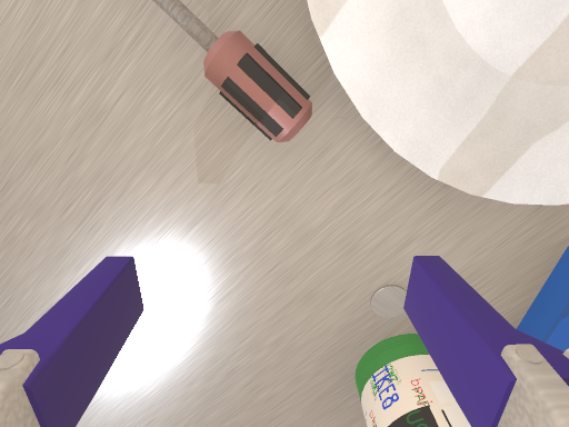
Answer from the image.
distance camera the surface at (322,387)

About 18.7 cm

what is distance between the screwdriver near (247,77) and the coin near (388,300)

About 12.6 cm

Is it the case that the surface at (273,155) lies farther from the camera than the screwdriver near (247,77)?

Yes

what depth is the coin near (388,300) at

About 16.3 cm

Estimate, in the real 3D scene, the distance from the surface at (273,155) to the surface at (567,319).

About 17.9 cm

